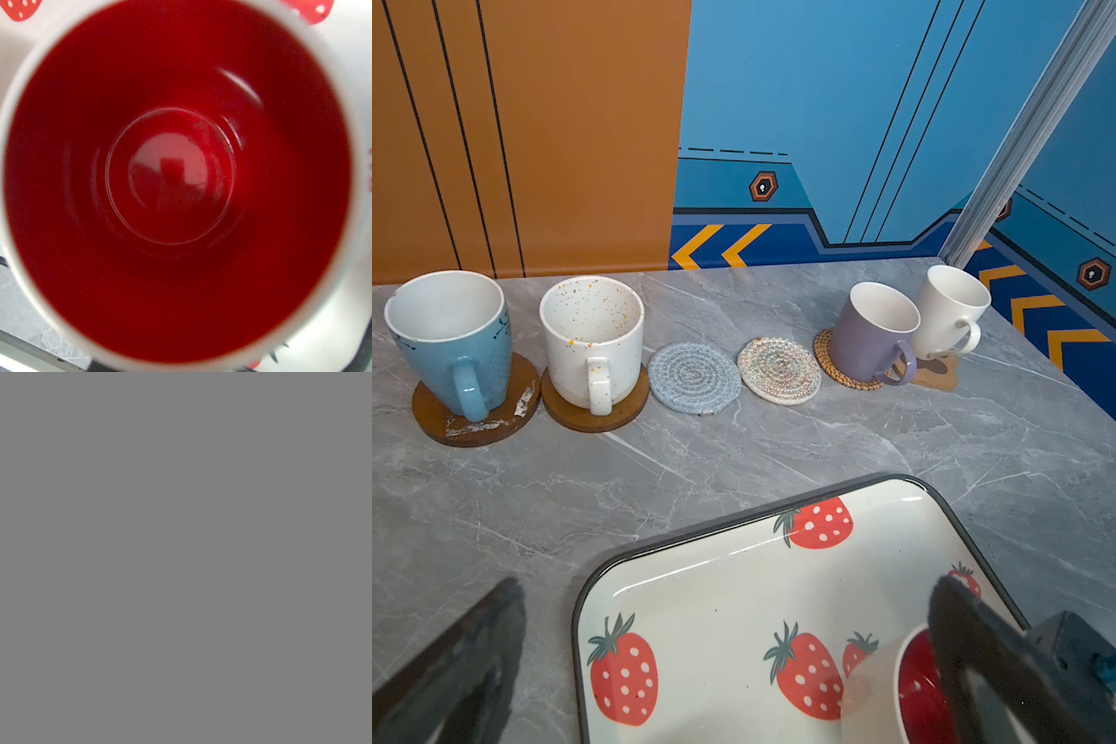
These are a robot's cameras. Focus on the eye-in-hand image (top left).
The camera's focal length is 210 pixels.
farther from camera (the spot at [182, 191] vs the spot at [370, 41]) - The spot at [370, 41]
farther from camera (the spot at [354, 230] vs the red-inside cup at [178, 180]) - The red-inside cup at [178, 180]
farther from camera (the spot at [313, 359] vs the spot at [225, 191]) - The spot at [313, 359]
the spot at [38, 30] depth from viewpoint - 14.3 centimeters
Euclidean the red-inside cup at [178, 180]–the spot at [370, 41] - 16.2 centimeters
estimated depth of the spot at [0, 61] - 14.1 centimeters
